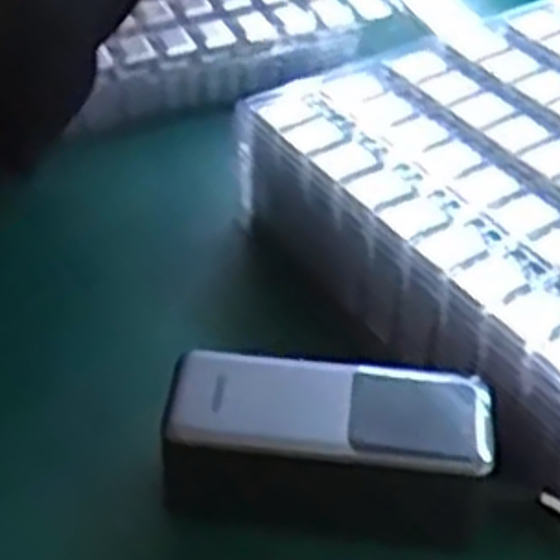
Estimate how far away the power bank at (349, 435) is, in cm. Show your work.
Edge pixels: (160, 428), (494, 466)
Actual size ≈ 14.1 cm
Size in the image = √((494 - 160)² + (466 - 428)²) = 336 px
Focal length ≈ 1160 px
Distance from the camera = focal length · actual size / size in the image = 1160 · 14.1 / 336 = 48.7 cm
